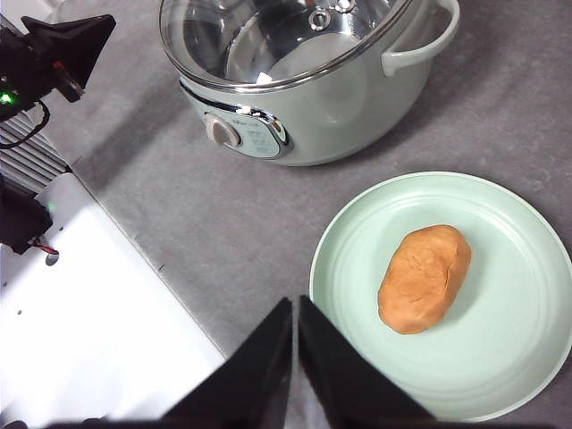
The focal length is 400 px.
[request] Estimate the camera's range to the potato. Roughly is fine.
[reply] 30cm
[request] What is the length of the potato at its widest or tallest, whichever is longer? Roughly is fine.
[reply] 9cm
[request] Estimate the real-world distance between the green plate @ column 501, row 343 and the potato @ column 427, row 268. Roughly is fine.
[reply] 8cm
